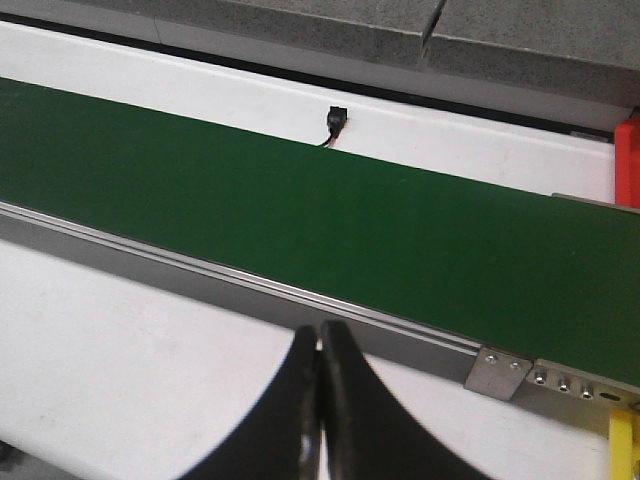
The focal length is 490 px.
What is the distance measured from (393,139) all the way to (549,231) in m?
0.224

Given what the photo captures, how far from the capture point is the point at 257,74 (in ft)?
2.124

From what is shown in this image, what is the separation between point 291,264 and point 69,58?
522 millimetres

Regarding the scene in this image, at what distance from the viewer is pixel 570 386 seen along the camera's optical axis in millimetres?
317

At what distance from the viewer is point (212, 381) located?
38.9 cm

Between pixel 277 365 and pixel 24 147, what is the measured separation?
317mm

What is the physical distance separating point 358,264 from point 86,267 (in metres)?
0.265

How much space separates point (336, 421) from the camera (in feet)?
0.254

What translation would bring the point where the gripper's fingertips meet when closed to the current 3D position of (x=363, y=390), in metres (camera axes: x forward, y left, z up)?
(-0.034, -0.005, 0.005)

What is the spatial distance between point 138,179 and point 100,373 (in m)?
0.164

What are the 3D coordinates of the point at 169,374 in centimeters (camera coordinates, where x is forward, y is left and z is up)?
(39.4, 11.7, -11.6)

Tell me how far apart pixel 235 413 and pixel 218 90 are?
1.350ft

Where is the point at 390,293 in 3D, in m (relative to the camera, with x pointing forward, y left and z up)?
(0.352, -0.053, -0.047)

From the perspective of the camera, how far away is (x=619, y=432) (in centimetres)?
32.4

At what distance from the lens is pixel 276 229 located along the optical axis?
1.289 feet

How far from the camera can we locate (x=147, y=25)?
665 millimetres

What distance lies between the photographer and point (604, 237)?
37.6 centimetres

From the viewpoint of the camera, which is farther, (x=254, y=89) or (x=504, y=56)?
(x=254, y=89)

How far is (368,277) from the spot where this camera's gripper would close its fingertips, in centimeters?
24.8

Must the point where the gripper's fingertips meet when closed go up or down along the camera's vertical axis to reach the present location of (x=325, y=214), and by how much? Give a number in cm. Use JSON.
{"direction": "up", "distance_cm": 4.3}

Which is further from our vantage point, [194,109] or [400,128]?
[194,109]

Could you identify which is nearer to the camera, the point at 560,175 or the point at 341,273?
the point at 341,273

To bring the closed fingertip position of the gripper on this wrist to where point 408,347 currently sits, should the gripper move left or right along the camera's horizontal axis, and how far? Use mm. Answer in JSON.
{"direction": "right", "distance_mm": 64}

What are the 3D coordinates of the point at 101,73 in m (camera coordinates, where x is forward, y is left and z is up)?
(0.662, 0.287, 0.207)

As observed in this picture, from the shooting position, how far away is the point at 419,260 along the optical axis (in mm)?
369

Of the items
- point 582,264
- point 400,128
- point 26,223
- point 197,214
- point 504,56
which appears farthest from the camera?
point 400,128

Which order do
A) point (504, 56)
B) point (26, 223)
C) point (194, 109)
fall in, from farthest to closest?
point (194, 109) → point (504, 56) → point (26, 223)
